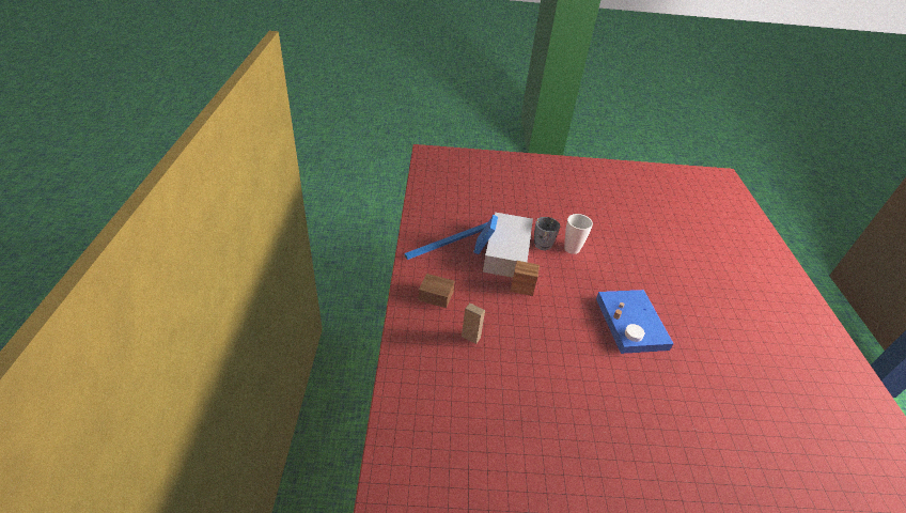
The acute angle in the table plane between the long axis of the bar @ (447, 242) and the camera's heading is 52°.
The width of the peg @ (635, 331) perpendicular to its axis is 3.0 cm.
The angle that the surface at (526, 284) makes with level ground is 90°.
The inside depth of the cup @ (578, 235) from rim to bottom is 6.4 cm.
